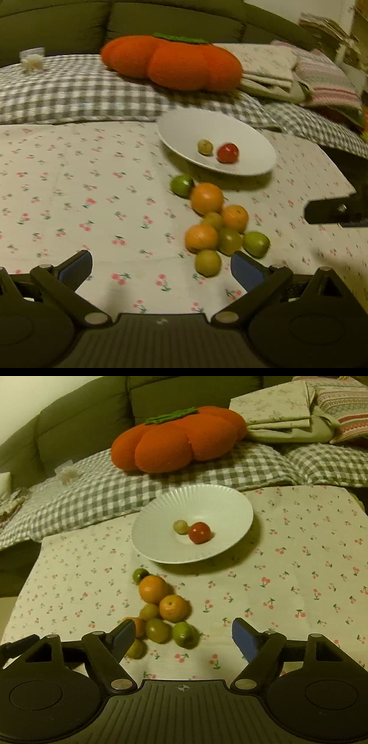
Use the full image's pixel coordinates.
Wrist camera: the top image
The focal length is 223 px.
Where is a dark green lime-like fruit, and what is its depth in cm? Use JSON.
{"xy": [181, 184], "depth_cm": 27.9}
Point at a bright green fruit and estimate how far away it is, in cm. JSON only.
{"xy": [256, 244], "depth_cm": 22.9}
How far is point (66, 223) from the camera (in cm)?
24.0
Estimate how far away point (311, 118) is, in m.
0.540
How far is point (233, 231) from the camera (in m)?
0.235
